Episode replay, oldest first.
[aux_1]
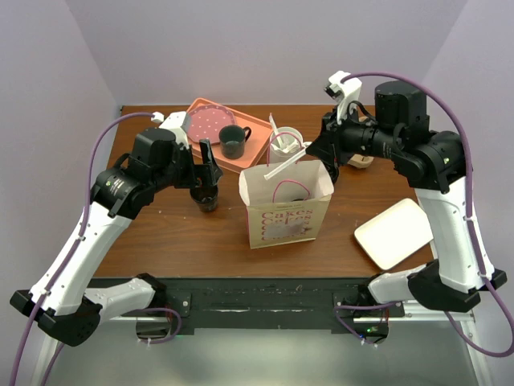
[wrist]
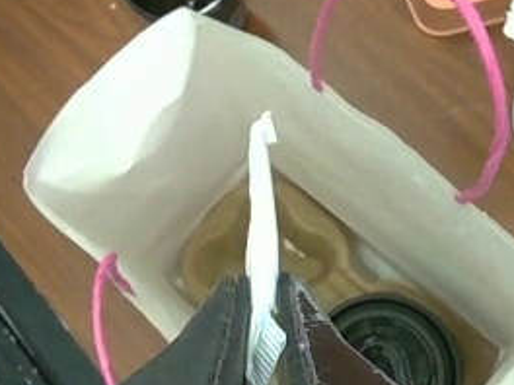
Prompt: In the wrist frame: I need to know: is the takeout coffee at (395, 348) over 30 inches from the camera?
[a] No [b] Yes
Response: a

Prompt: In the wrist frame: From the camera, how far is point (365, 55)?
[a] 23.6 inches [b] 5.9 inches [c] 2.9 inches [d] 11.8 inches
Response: a

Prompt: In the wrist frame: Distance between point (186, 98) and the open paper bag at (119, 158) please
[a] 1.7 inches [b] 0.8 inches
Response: a

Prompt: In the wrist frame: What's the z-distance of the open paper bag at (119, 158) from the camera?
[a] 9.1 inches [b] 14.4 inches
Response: b

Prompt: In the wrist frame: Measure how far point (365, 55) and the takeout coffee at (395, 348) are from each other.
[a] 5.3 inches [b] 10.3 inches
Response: b

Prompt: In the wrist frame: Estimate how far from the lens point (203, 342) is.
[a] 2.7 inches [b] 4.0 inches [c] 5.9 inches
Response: b

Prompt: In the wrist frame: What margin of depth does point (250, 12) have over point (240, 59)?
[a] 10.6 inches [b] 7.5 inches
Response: a

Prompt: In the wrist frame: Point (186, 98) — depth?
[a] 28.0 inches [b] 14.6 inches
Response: b

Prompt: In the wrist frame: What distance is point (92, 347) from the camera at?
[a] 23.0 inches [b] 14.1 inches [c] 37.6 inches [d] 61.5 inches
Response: a

